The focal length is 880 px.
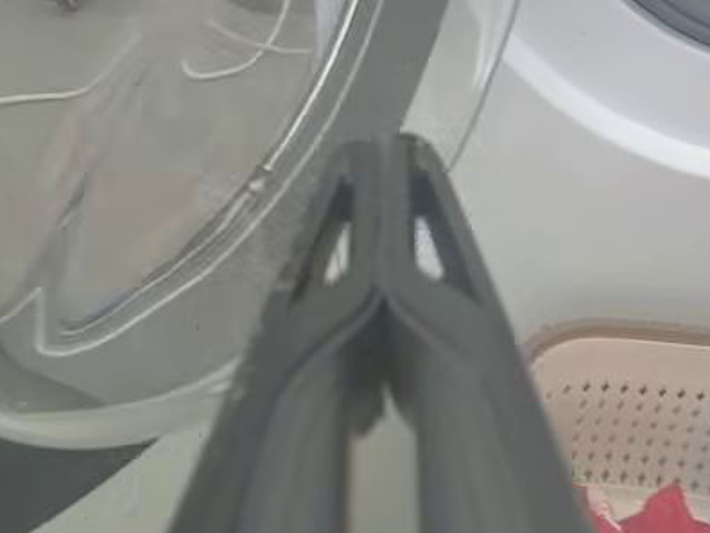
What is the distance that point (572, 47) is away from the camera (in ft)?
1.748

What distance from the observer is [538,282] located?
658mm

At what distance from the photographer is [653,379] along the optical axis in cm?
60.2

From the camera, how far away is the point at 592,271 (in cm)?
63.9

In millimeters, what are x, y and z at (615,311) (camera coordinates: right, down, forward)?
(192, 33, 659)

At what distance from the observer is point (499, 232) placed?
2.043 ft

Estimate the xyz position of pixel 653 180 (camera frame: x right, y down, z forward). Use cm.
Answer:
(19.5, -5.5, 56.9)

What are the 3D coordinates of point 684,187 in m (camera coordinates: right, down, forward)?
(0.215, -0.050, 0.567)

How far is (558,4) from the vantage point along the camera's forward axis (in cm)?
51.6

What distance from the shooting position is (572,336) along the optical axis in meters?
0.581

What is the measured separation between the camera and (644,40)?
0.519m

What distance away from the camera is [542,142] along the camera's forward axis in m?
0.567
